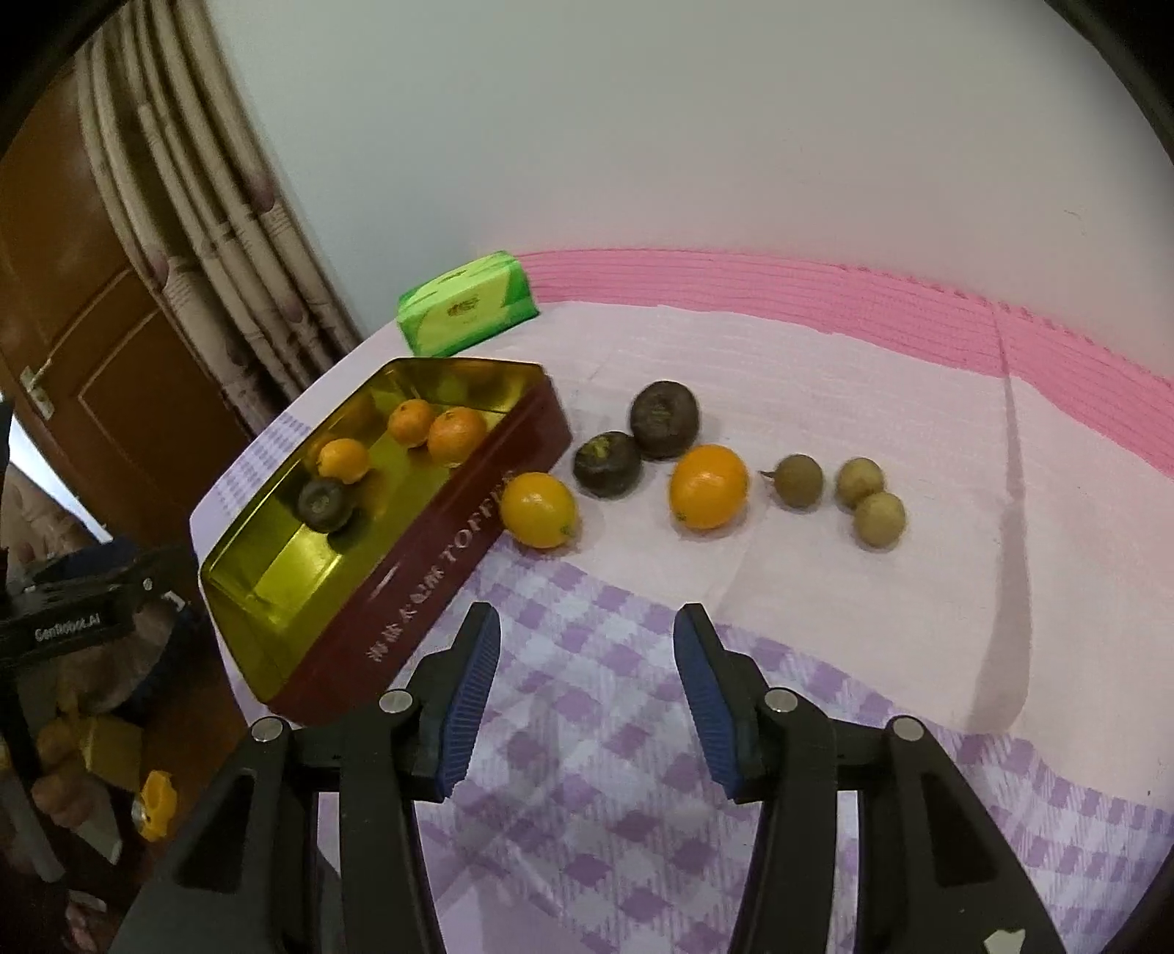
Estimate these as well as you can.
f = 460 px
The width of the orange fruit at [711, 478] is 36 mm.
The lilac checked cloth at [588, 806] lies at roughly 136 mm from the camera.
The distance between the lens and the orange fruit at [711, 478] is 189 mm.
